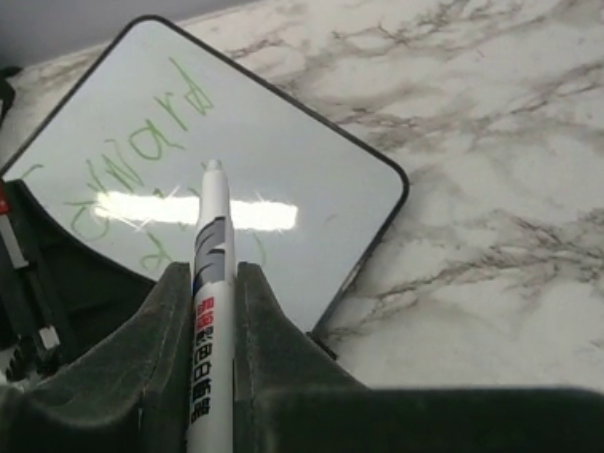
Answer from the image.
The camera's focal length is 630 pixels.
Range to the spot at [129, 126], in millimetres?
536 mm.
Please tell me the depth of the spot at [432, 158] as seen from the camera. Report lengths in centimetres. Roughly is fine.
58 cm.
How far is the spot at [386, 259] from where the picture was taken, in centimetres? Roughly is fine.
55 cm.
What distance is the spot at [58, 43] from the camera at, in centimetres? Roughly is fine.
87 cm.
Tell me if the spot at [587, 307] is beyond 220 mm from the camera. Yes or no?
Yes.
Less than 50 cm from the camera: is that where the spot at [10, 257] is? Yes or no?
Yes.
